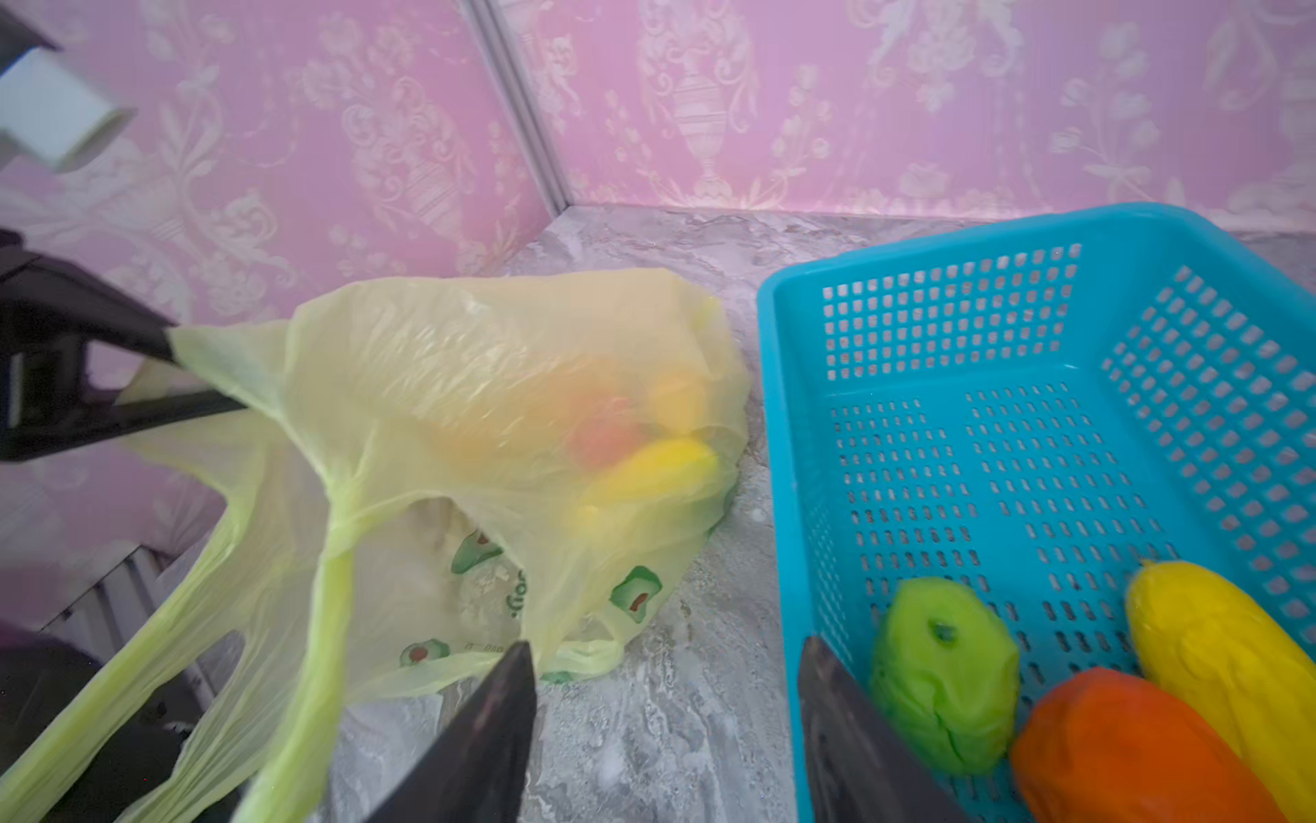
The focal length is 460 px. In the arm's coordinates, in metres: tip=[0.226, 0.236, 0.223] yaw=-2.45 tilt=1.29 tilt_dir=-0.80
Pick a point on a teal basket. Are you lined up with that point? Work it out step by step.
Teal basket: at (1039, 396)
Going straight down, the gripper lands at: (764, 813)
Error right in the picture: about 0.238 m
Error up in the picture: about 0.214 m
Picture right, in the arm's axes = (cos(yaw), sin(yaw)) = (cos(-2.45), sin(-2.45)) = (-0.770, -0.638)
Picture up, in the arm's axes = (-sin(yaw), cos(yaw)) = (0.638, -0.770)
Move = error right * picture right + error up * picture up = 0.238 * (-0.770, -0.638) + 0.214 * (0.638, -0.770) = (-0.047, -0.317) m
Target = tip + move = (0.226, 0.236) + (-0.047, -0.317) = (0.179, -0.081) m
Distance to move = sqrt((-0.047)^2 + (-0.317)^2) = 0.320 m
Lined up (within 0.02 m)? 0.320 >= 0.02, so no
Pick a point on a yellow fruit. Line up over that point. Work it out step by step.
Yellow fruit: at (1181, 615)
Going straight down, the gripper lands at: (764, 813)
Error right in the picture: about 0.203 m
Error up in the picture: about 0.054 m
Picture right, in the arm's axes = (cos(yaw), sin(yaw)) = (cos(-2.45), sin(-2.45)) = (-0.770, -0.638)
Picture up, in the arm's axes = (-sin(yaw), cos(yaw)) = (0.638, -0.770)
Move = error right * picture right + error up * picture up = 0.203 * (-0.770, -0.638) + 0.054 * (0.638, -0.770) = (-0.122, -0.171) m
Target = tip + move = (0.226, 0.236) + (-0.122, -0.171) = (0.104, 0.065) m
Distance to move = sqrt((-0.122)^2 + (-0.171)^2) = 0.210 m
Lined up before moving (within 0.02 m)? 0.210 >= 0.02, so no
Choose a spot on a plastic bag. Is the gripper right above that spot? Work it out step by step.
Plastic bag: at (532, 407)
Going straight down, the gripper lands at: (764, 813)
Error right in the picture: about -0.091 m
Error up in the picture: about 0.156 m
Picture right, in the arm's axes = (cos(yaw), sin(yaw)) = (cos(-2.45), sin(-2.45)) = (-0.770, -0.638)
Picture up, in the arm's axes = (-sin(yaw), cos(yaw)) = (0.638, -0.770)
Move = error right * picture right + error up * picture up = -0.091 * (-0.770, -0.638) + 0.156 * (0.638, -0.770) = (0.170, -0.062) m
Target = tip + move = (0.226, 0.236) + (0.170, -0.062) = (0.396, 0.174) m
Distance to move = sqrt(0.170^2 + (-0.062)^2) = 0.181 m
Lined up (within 0.02 m)? 0.181 >= 0.02, so no
